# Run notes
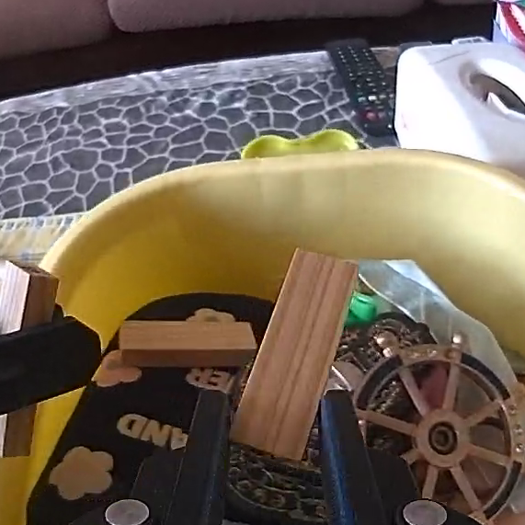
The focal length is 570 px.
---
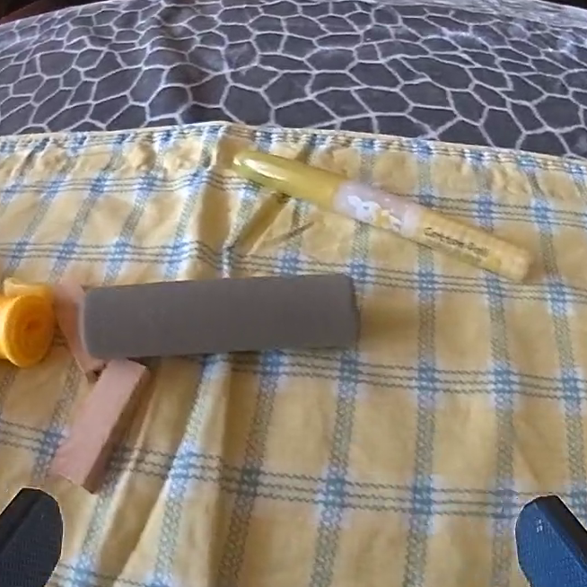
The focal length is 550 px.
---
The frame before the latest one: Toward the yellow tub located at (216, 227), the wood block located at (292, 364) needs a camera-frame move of 2.9 cm to the left, 3.8 cm up and 12.3 cm forward.
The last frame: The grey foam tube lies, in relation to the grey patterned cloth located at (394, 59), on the left side of it in the image.
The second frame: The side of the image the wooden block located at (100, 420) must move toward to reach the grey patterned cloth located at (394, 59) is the right.
